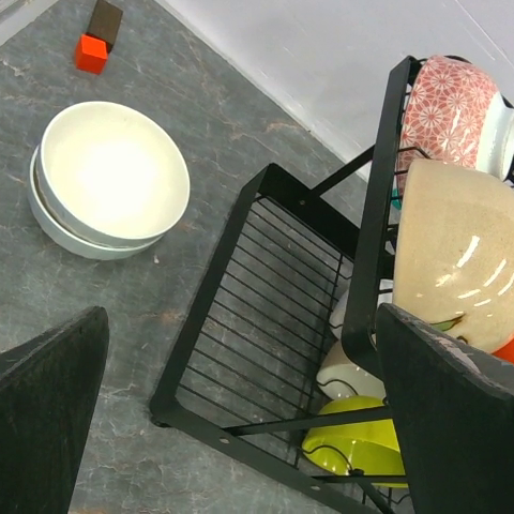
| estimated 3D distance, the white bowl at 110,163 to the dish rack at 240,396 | 24.5 cm. |
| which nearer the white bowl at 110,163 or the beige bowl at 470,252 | The beige bowl. |
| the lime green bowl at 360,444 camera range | 41.1 cm. |
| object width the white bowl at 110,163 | 11.5 cm. |
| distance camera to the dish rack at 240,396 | 44.3 cm. |
